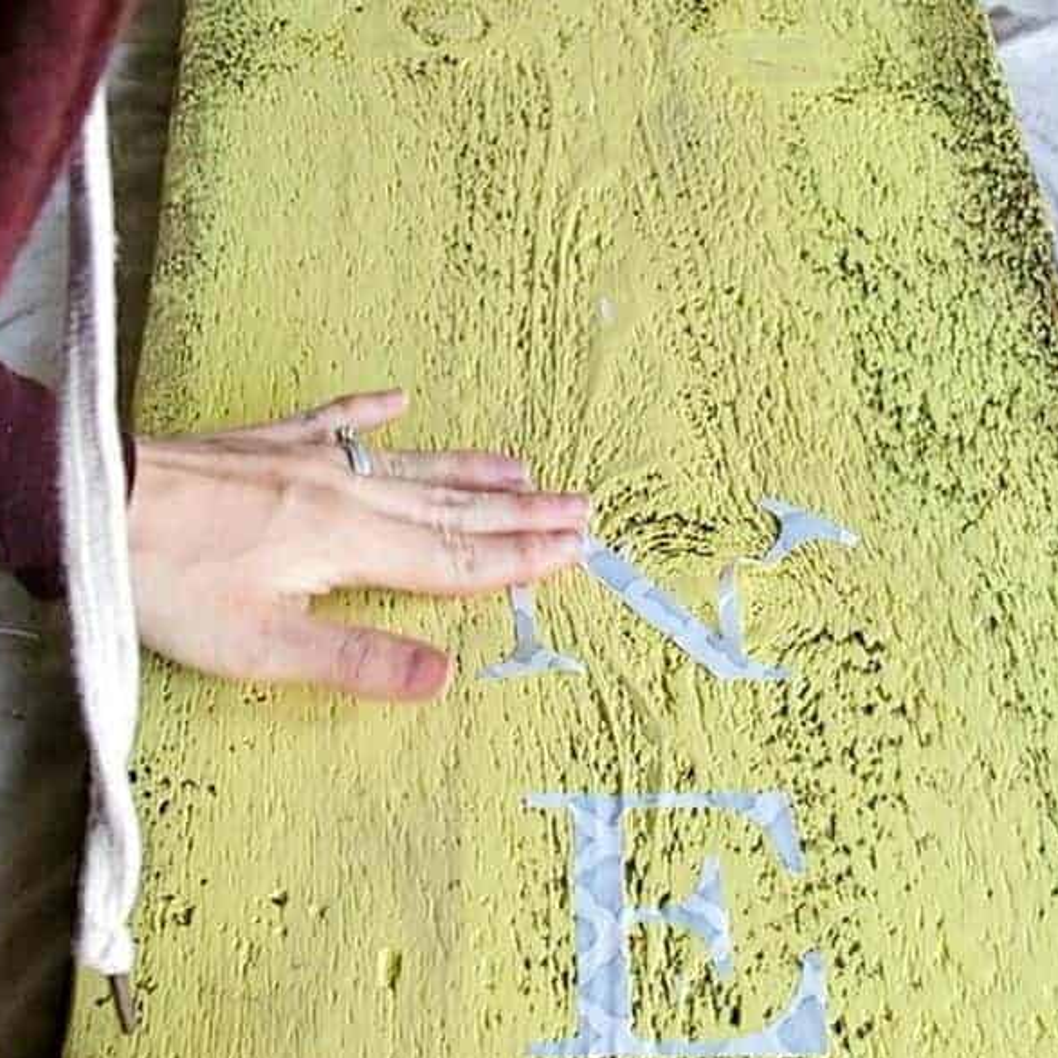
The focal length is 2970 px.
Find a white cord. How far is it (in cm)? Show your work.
Pixel: (103, 559)
Opposite edges: (96, 101), (110, 974)
Apparent size = √((110 − 96)² + (974 − 101)²) = 873 px
Actual size ≈ 28.0 cm
Distance = focal length × actual size / apparent size = 2970 × 28.0 / 873 = 95.3 cm
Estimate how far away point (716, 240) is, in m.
1.343
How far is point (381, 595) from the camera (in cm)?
120.7
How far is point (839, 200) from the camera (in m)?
1.368
